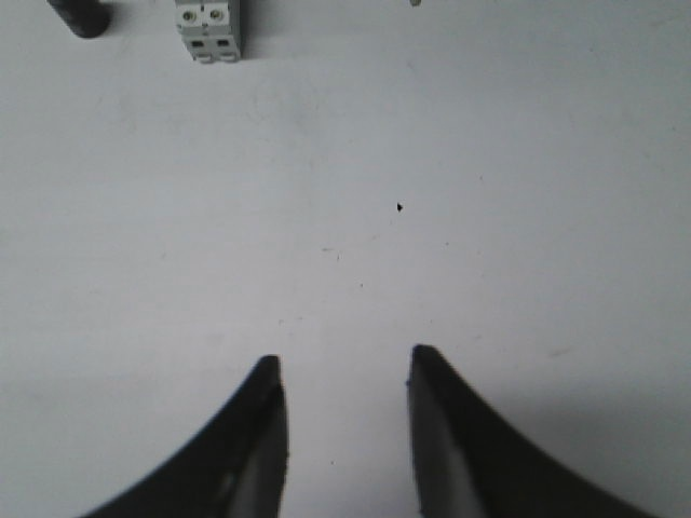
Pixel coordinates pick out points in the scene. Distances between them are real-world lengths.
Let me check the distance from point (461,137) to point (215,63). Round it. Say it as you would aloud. nineteen centimetres
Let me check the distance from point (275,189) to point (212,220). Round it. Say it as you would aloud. five centimetres
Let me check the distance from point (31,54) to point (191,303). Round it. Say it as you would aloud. twenty-three centimetres
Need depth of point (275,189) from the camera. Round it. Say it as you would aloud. thirty-seven centimetres
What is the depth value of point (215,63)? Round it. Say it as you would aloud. forty centimetres
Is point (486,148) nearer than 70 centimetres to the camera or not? yes
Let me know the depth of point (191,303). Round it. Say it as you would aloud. thirty-five centimetres
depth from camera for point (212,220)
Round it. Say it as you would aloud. thirty-six centimetres
